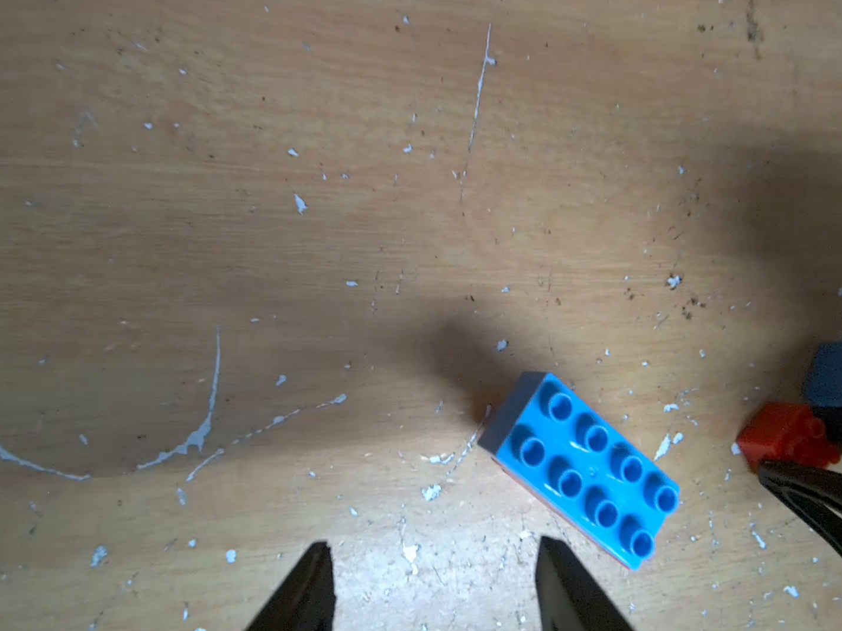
Report the distance the long light blue brick at pixel (x=585, y=467) lies ahead of the fingertips along the gripper's heading. Answer in a sentence.
Answer: Depth-wise, along the approach, the long light blue brick at pixel (x=585, y=467) lies in front of the fingers by 0.051 m.
Exercise: find the lateral displacement from the fingertips to the long light blue brick at pixel (x=585, y=467). Answer in a sentence.
Answer: The horizontal offset in the image from the tool tip to the long light blue brick at pixel (x=585, y=467) is 0.060 m right.
The small red-orange brick at pixel (x=782, y=442), left of the hand or right of it? Answer in a sentence.
Answer: With respect to the fingers, the small red-orange brick at pixel (x=782, y=442) is located on the right.
Ignoring left-right and up-down, how far ahead of the fingers along the gripper's axis is the small red-orange brick at pixel (x=782, y=442)? Answer in a sentence.
Answer: Along where the gripper points, the separation between its tips and the small red-orange brick at pixel (x=782, y=442) is 0.093 m.
